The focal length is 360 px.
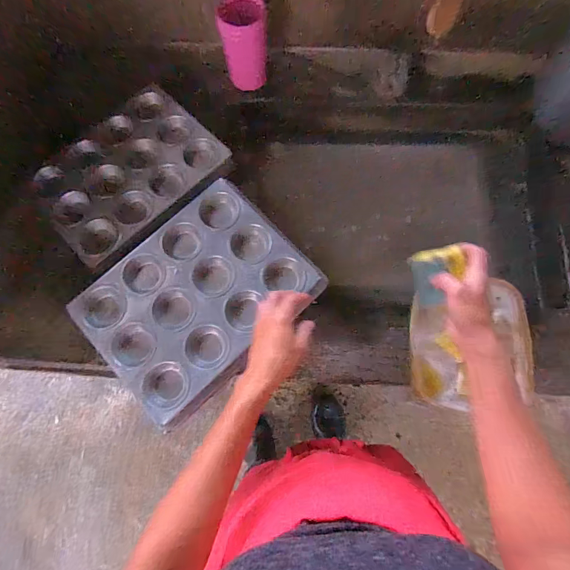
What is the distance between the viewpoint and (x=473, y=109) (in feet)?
2.417

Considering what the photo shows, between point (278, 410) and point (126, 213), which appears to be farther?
point (278, 410)

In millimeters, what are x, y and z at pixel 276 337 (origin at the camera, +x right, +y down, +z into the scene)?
(-10, 62, 427)

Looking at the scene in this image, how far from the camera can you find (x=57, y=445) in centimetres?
132.2

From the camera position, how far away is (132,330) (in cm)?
54.9

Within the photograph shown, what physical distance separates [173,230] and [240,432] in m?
0.346

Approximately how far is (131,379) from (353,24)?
767 mm

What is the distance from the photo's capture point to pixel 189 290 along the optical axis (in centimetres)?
56.4

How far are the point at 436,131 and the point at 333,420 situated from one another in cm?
94.3

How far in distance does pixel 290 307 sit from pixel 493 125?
2.030 feet

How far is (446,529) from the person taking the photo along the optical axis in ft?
1.265

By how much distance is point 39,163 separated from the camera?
26.41 inches

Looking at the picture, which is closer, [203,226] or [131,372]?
[131,372]

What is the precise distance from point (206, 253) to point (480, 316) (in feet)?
1.298

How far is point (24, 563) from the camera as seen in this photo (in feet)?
4.149

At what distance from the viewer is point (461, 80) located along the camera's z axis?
2.357 ft

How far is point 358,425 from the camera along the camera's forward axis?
4.064 ft

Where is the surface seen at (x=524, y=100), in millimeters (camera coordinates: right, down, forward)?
(463, -355, 683)

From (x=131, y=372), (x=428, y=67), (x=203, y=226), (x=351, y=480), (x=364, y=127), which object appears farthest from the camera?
(x=364, y=127)

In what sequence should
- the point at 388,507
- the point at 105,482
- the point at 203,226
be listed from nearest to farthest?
1. the point at 388,507
2. the point at 203,226
3. the point at 105,482

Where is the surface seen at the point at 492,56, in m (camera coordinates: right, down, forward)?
(0.401, -0.440, 0.683)

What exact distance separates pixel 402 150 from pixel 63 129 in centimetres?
69.8

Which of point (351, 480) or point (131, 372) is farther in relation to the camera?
point (131, 372)
